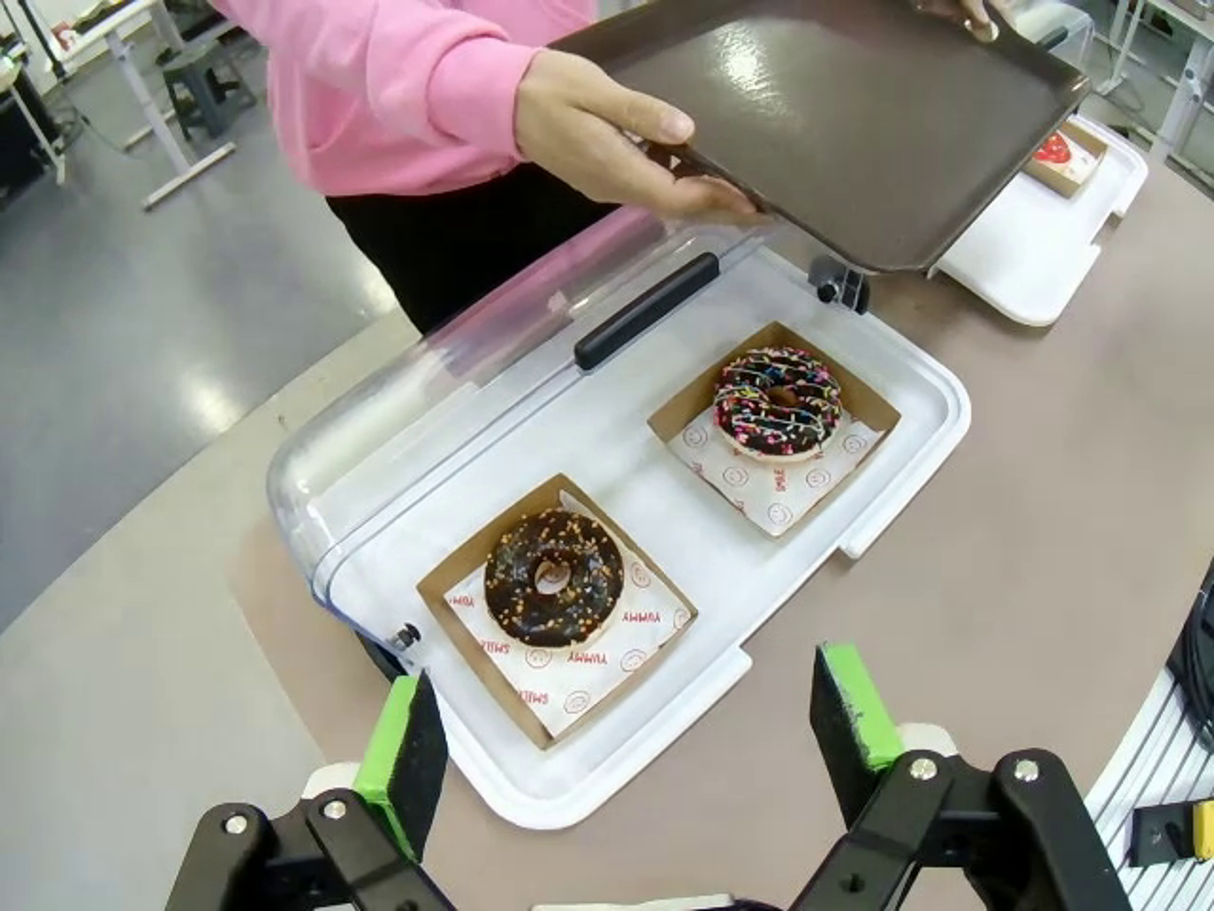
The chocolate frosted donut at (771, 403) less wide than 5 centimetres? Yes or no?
no

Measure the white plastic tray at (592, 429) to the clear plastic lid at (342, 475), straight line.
about 19.7 centimetres

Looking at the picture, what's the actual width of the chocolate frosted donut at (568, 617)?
about 8.9 centimetres

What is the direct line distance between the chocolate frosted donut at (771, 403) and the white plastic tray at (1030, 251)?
about 37.1 centimetres

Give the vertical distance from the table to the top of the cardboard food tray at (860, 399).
about 2.6 centimetres

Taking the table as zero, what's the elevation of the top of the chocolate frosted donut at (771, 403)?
about 4.3 centimetres

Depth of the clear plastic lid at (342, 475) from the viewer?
about 50.2 centimetres

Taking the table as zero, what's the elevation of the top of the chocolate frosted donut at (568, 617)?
about 4.1 centimetres

